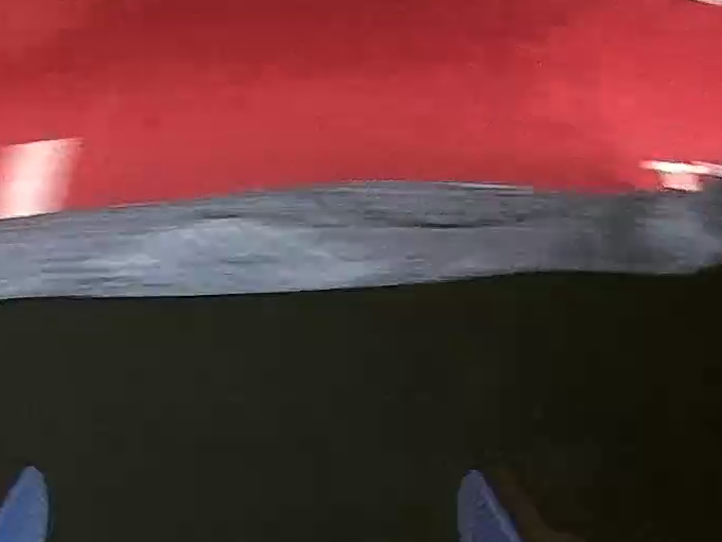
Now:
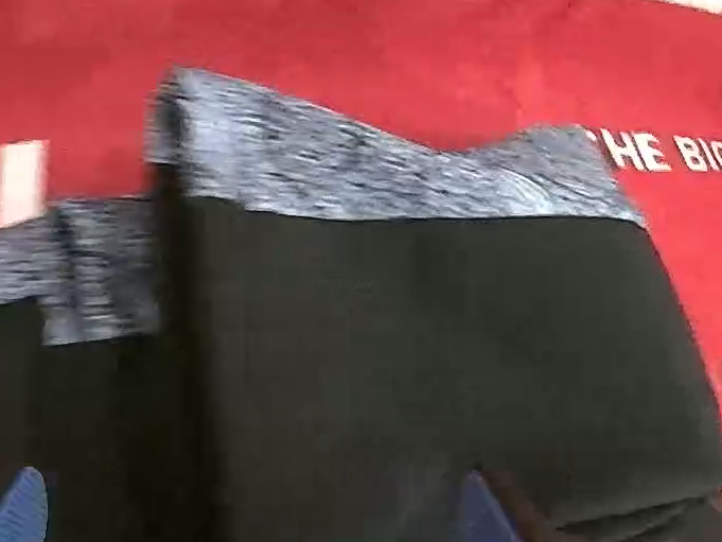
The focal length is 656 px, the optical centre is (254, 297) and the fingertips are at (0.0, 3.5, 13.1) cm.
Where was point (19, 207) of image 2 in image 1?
[38, 205]
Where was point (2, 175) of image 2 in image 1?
[30, 171]
